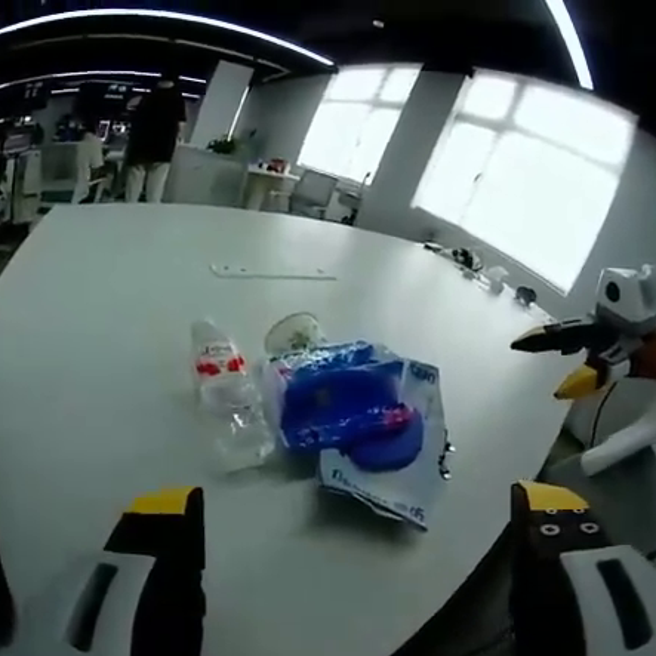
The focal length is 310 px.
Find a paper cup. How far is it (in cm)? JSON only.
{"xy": [296, 332], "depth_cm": 35.1}
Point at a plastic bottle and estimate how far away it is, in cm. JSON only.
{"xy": [231, 399], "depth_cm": 25.1}
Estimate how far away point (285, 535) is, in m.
0.208
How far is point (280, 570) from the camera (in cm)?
18.2
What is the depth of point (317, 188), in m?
2.931
